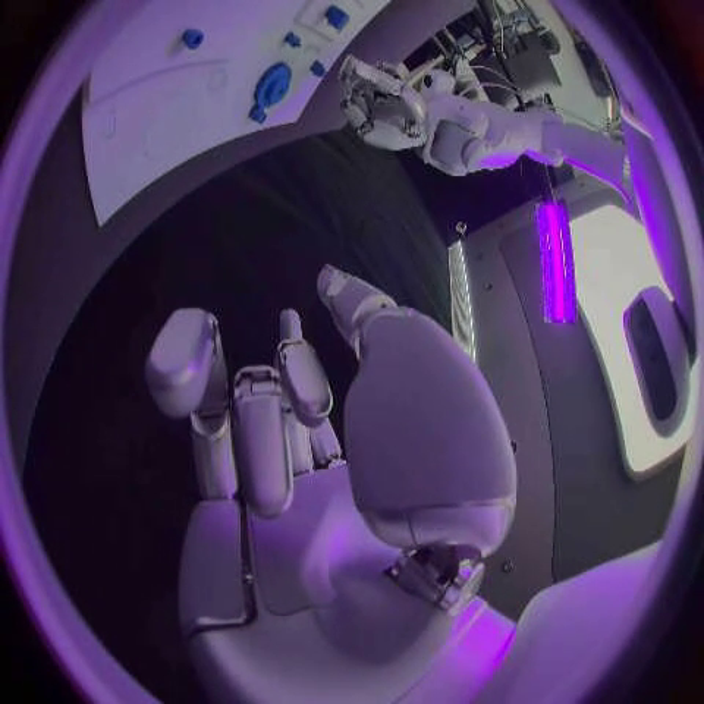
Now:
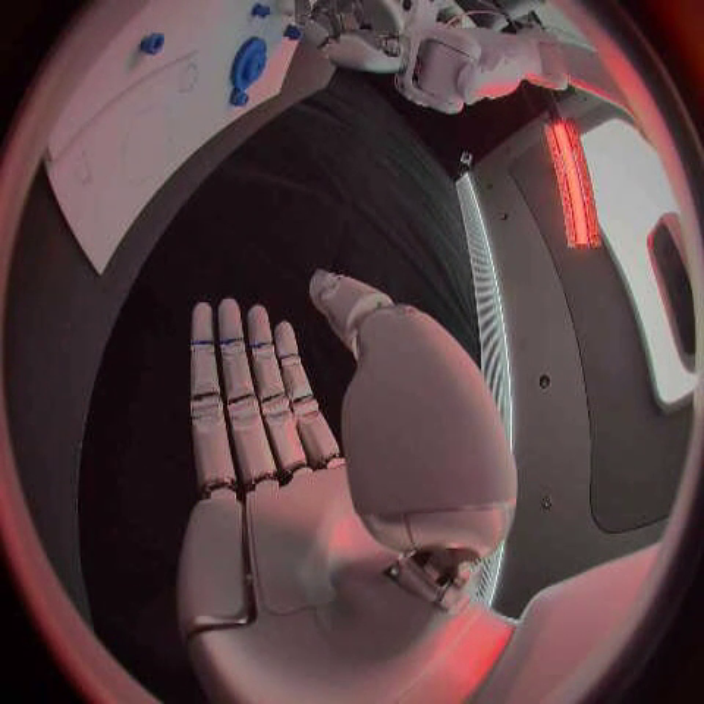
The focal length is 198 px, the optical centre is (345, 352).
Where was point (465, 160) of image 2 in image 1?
[460, 229]
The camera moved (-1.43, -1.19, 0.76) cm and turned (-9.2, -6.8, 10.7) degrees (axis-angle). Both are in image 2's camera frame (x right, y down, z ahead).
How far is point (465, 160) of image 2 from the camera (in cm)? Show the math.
In image 1: (460, 229)
Lens distortion: too large to triangulate
Estimated depth ≈ 185.4 cm
